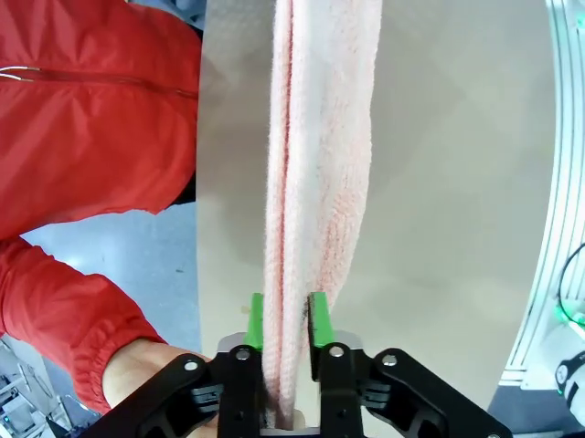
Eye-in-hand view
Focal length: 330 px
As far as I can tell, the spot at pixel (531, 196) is 16 inches from the camera.
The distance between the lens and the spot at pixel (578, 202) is 20 inches.
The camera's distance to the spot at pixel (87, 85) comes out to 13 inches.
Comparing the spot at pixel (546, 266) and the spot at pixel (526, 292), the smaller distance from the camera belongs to the spot at pixel (526, 292).
